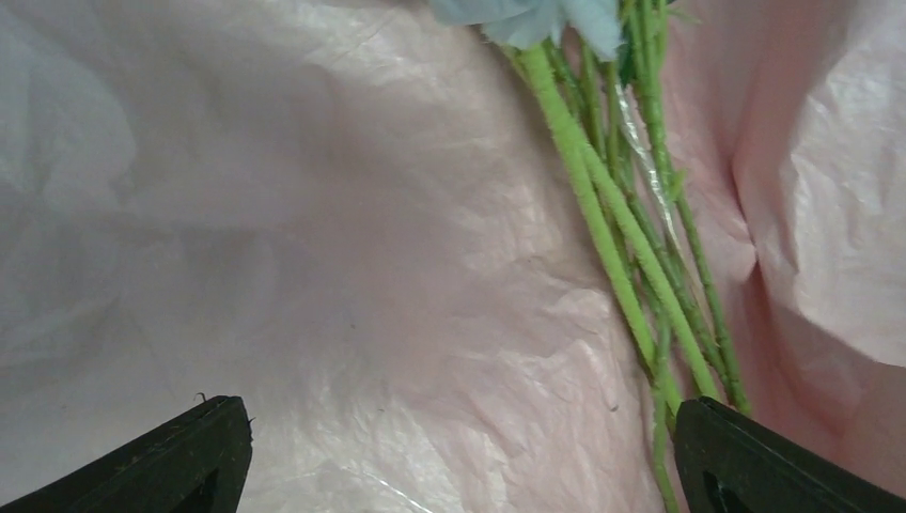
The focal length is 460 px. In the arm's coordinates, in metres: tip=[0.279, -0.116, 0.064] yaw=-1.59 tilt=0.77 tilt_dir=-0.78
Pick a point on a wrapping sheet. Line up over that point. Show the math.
Wrapping sheet: pixel (294, 241)
Where the gripper would land: (357, 380)
Offset right in the picture ≈ -0.020 m
Offset up in the picture ≈ 0.044 m
Picture right, in the arm's axes = (cos(yaw), sin(yaw)) = (cos(-1.59), sin(-1.59)) = (-0.019, -1.000)
Picture up, in the arm's axes = (-sin(yaw), cos(yaw)) = (1.000, -0.019)
Move = offset right × picture right + offset up × picture up = -0.020 × (-0.019, -1.000) + 0.044 × (1.000, -0.019) = (0.044, 0.019) m
New position = tip + move = (0.279, -0.116) + (0.044, 0.019) = (0.323, -0.097) m
Length of the move = √(0.044² + 0.019²) = 0.048 m
Already lined up (within 0.02 m)? 0.048 ≥ 0.02, so no
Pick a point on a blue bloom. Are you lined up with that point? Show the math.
Blue bloom: pixel (517, 21)
Where the gripper would land: (357, 380)
Offset right in the picture ≈ 0.032 m
Offset up in the picture ≈ 0.107 m
Picture right, in the arm's axes = (cos(yaw), sin(yaw)) = (cos(-1.59), sin(-1.59)) = (-0.019, -1.000)
Picture up, in the arm's axes = (-sin(yaw), cos(yaw)) = (1.000, -0.019)
Move = offset right × picture right + offset up × picture up = 0.032 × (-0.019, -1.000) + 0.107 × (1.000, -0.019) = (0.106, -0.034) m
New position = tip + move = (0.279, -0.116) + (0.106, -0.034) = (0.385, -0.150) m
Length of the move = √(0.106² + (-0.034)²) = 0.111 m
Lined up (within 0.02 m)? 0.111 ≥ 0.02, so no
